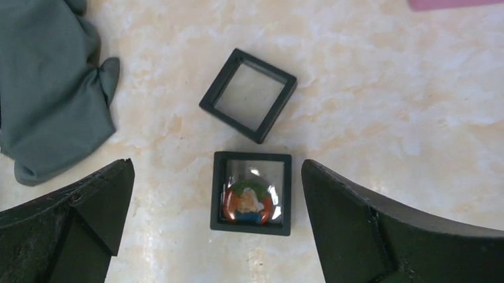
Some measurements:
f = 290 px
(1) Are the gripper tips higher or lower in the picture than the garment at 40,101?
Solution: Lower
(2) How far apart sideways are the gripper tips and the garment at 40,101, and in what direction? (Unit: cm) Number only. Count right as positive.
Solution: -19.1
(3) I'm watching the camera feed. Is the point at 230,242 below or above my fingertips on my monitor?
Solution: Below
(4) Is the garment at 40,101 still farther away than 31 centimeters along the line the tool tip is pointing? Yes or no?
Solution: No
